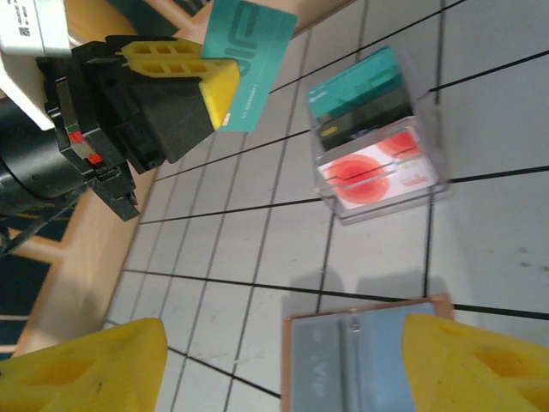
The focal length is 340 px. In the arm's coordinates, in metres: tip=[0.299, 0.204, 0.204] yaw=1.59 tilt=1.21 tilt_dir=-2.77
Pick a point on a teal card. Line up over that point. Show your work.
Teal card: at (253, 60)
Where the gripper would land: (493, 391)
Offset right in the image: about -0.023 m
Offset up in the image: about 0.167 m
Image right, in the arm's axes = (cos(yaw), sin(yaw)) = (cos(1.59), sin(1.59)) = (-0.019, 1.000)
Image up, in the arm's axes = (-sin(yaw), cos(yaw)) = (-1.000, -0.019)
Move = offset right * image right + offset up * image up = -0.023 * (-0.019, 1.000) + 0.167 * (-1.000, -0.019) = (-0.167, -0.026) m
Target = tip + move = (0.299, 0.204) + (-0.167, -0.026) = (0.132, 0.178) m
Distance to move = sqrt((-0.167)^2 + (-0.026)^2) = 0.169 m
Lined up before moving (within 0.02 m)? 0.169 >= 0.02, so no
